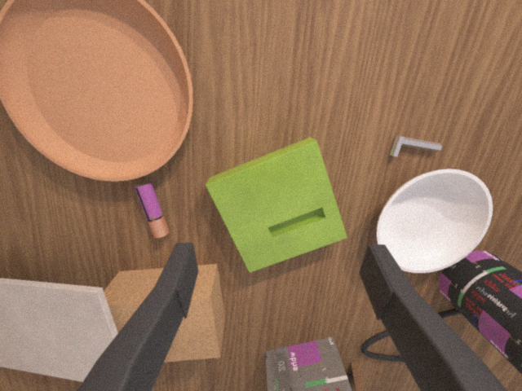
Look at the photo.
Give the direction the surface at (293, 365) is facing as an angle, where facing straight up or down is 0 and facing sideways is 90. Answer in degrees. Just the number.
90
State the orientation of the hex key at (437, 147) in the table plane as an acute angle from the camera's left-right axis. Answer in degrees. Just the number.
10
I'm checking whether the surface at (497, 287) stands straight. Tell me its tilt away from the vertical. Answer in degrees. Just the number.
0
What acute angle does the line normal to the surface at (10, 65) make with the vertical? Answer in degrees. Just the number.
51
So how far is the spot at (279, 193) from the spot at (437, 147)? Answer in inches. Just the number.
6
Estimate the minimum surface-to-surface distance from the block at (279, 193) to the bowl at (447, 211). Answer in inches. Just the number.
1
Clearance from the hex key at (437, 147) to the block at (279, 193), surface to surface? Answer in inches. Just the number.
2
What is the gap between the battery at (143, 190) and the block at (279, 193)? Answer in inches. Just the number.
2
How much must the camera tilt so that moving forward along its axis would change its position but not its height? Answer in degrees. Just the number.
70
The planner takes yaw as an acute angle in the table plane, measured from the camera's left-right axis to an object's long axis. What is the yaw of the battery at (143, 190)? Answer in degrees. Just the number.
79
